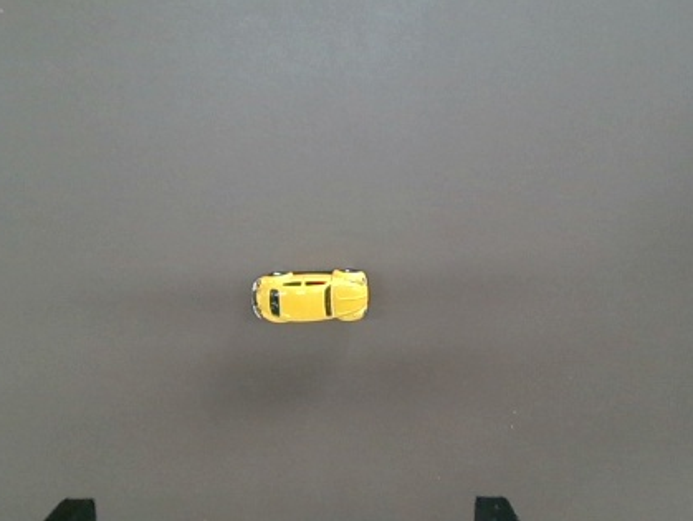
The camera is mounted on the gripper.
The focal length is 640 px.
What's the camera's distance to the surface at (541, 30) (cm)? 57.9 centimeters
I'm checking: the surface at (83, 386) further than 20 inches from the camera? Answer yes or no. Yes
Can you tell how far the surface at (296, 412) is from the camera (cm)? 65.1 centimeters
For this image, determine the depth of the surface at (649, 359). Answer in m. 0.647 meters
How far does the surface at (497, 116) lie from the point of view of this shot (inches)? 23.4 inches
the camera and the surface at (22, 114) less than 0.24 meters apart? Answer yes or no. No
